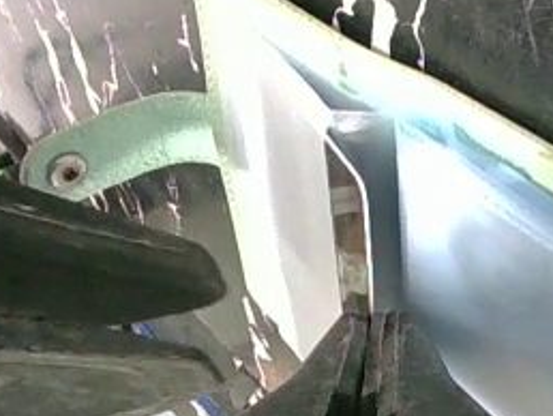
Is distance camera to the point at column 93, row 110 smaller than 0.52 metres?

Yes

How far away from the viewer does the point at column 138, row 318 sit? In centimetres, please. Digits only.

18

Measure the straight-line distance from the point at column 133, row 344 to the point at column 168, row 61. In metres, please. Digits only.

0.10

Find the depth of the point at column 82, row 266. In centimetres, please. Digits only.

17

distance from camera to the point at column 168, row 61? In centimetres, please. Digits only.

23

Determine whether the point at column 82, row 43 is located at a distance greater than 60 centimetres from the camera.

No

